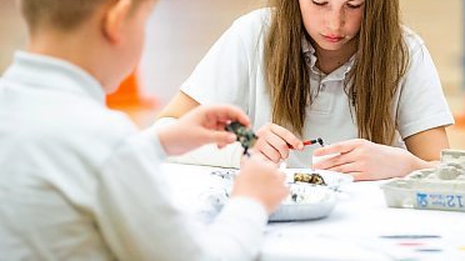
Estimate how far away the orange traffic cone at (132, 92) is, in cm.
1031.3
